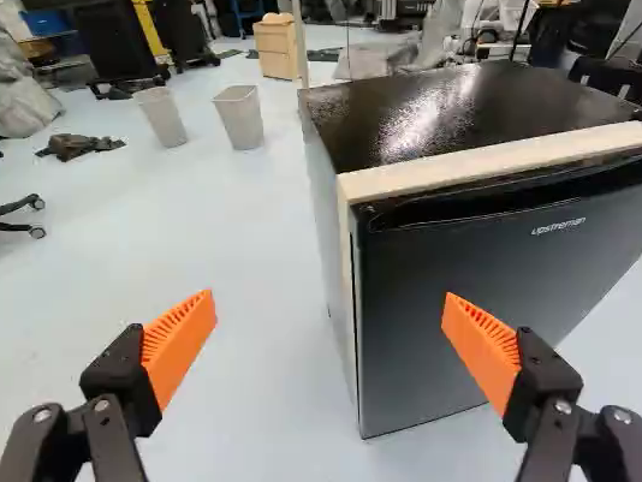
Q: How far does the camera sit from point 218,3?
(1) 3.4 metres
(2) 1.2 metres
(3) 5.8 metres
(4) 2.0 metres
A: (3)
Q: Range to point 385,140?
(1) 0.2 metres
(2) 0.4 metres
A: (2)
Q: Quick one: depth of point 138,261?
(1) 0.7 metres
(2) 1.4 metres
(3) 0.2 metres
(4) 0.4 metres
A: (2)
Q: point 373,23 further from lens than point 131,105
(1) No
(2) Yes
A: (2)
Q: Estimate the real-world distance between point 138,261 and point 385,140.
(1) 0.7 metres
(2) 2.8 metres
(3) 1.4 metres
(4) 0.4 metres
A: (3)
Q: Along the viewing direction, how far away is point 54,361?
(1) 1.1 metres
(2) 0.7 metres
A: (1)
Q: Please give distance of point 218,3 from point 131,105.
(1) 4.3 metres
(2) 2.5 metres
(3) 1.5 metres
A: (1)
Q: Let me check the distance from point 373,23 to point 459,421.
(1) 22.9 metres
(2) 3.8 metres
(3) 6.9 metres
(4) 12.6 metres
A: (3)
